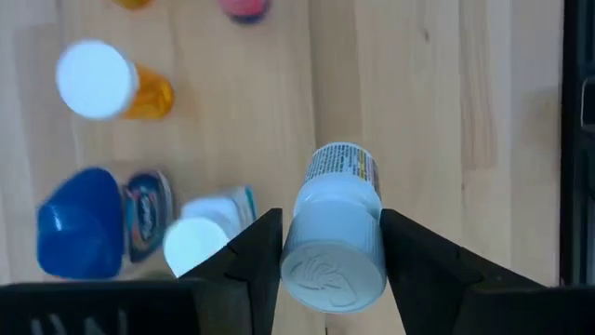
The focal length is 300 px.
Question: From where this photo was taken, how far away is the spot at (x=125, y=46)? No need to be exact.
Answer: 24 cm

Question: From where this photo was taken, how far away is the spot at (x=478, y=83)? No need to be exact.
Answer: 29 cm

Question: From where this photo was taken, how far away is the spot at (x=320, y=68)? No need to be exact.
Answer: 29 cm

Question: From where this photo was taken, how far away is the spot at (x=59, y=161)? No need to be exact.
Answer: 29 cm

Question: From where this photo was taken, how far away is the spot at (x=358, y=294)? No need to be exact.
Answer: 9 cm

Question: From where this photo was taken, how far away is the spot at (x=135, y=46)? No need to be exact.
Answer: 24 cm

Question: How far is the spot at (x=299, y=86) from me, looking through this camera? No need to be exact.
Answer: 24 cm

Question: what's the real distance the spot at (x=125, y=46) to the spot at (x=478, y=83)
No need to be exact.
Answer: 32 cm

